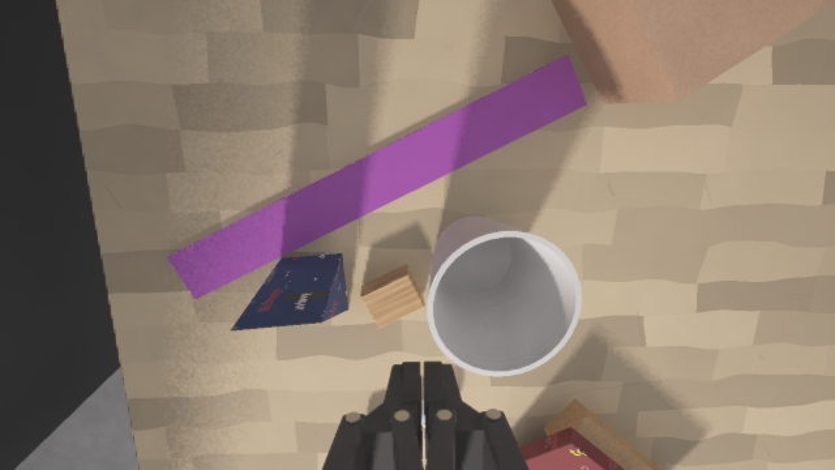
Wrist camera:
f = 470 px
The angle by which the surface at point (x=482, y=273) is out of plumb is 90 deg.
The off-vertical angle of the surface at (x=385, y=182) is 90 deg.
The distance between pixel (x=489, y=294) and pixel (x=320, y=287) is 4.7 in.
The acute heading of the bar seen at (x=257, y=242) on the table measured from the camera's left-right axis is 26 deg.
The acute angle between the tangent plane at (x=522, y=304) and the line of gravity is 8 deg.
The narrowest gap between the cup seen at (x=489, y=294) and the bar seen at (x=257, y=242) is 1.2 in.
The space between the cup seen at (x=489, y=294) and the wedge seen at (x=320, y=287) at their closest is 1.9 in.
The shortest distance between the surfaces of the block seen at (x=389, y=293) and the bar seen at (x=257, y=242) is 1.7 in.
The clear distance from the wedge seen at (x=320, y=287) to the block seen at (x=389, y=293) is 0.4 in.
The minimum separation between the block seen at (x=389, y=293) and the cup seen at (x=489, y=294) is 0.5 in.
